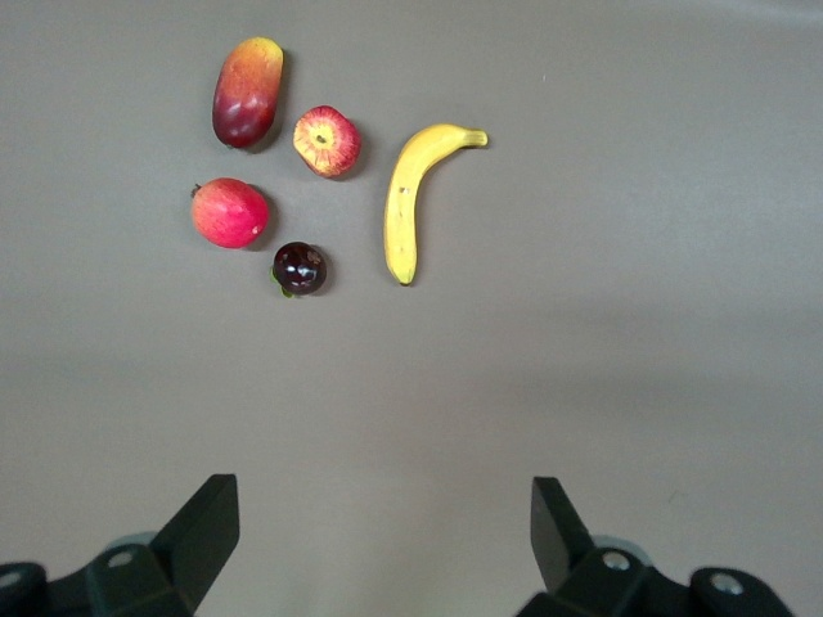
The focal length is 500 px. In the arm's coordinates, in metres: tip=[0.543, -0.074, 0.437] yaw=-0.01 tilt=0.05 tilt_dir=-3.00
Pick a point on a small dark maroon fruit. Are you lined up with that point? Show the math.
Small dark maroon fruit: pixel (298, 268)
Going straight down, the gripper lands at: (426, 330)
Gap right in the picture ≈ -0.138 m
Gap up in the picture ≈ 0.079 m
Picture right, in the arm's axes = (cos(yaw), sin(yaw)) = (cos(-0.01), sin(-0.01)) = (1.000, -0.010)
Picture up, in the arm's axes = (-sin(yaw), cos(yaw)) = (0.010, 1.000)
Move = gap right × picture right + gap up × picture up = -0.138 × (1.000, -0.010) + 0.079 × (0.010, 1.000) = (-0.137, 0.080) m
Goal = tip + move = (0.543, -0.074) + (-0.137, 0.080) = (0.406, 0.006) m
Length of the move = √((-0.137)² + 0.080²) = 0.159 m
Lined up (within 0.02 m)? 0.159 ≥ 0.02, so no
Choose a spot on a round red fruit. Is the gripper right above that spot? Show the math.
Round red fruit: pixel (230, 212)
Going straight down, the gripper lands at: (426, 330)
Gap right in the picture ≈ -0.204 m
Gap up in the picture ≈ 0.139 m
Picture right, in the arm's axes = (cos(yaw), sin(yaw)) = (cos(-0.01), sin(-0.01)) = (1.000, -0.010)
Picture up, in the arm's axes = (-sin(yaw), cos(yaw)) = (0.010, 1.000)
Move = gap right × picture right + gap up × picture up = -0.204 × (1.000, -0.010) + 0.139 × (0.010, 1.000) = (-0.203, 0.141) m
Goal = tip + move = (0.543, -0.074) + (-0.203, 0.141) = (0.340, 0.067) m
Length of the move = √((-0.203)² + 0.141²) = 0.247 m
Lined up (within 0.02 m)? 0.247 ≥ 0.02, so no
